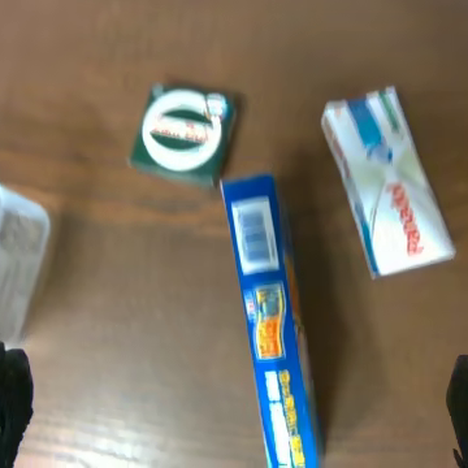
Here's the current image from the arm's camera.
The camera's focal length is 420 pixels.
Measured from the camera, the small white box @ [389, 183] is 27.6cm away.
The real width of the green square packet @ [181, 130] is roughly 6.4cm.
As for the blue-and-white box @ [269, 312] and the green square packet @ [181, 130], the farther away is the green square packet.
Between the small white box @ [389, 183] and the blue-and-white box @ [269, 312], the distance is 13.2cm.
